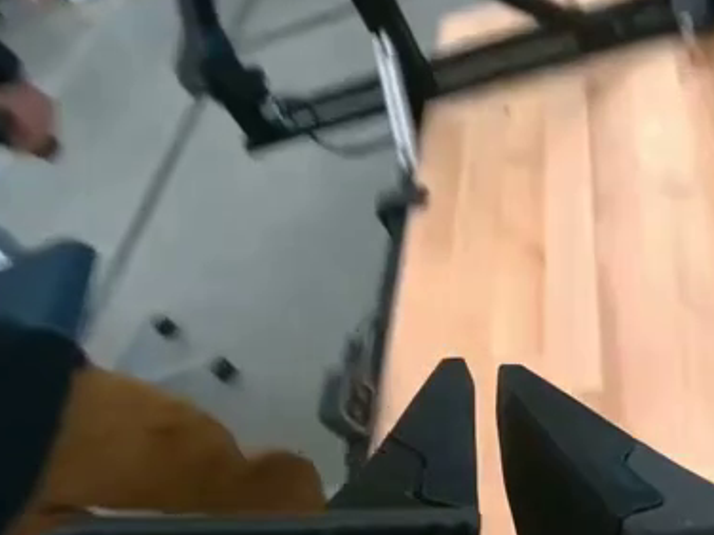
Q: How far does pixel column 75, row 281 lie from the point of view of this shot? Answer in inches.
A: 65.2in.
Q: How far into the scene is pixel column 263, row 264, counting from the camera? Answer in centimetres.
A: 222.0cm.
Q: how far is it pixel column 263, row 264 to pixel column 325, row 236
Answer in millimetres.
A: 254mm.
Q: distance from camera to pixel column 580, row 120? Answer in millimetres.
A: 635mm.
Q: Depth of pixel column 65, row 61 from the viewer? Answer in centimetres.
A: 466.3cm.
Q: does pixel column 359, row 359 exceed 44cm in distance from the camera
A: Yes.
